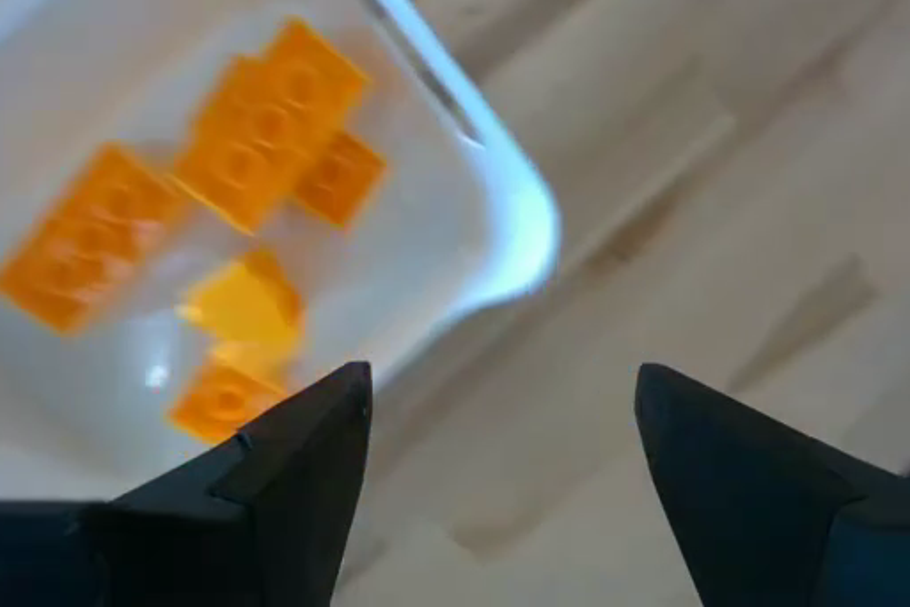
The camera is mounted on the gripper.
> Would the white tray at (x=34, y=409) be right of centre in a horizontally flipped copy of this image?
yes
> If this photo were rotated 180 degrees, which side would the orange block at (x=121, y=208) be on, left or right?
right
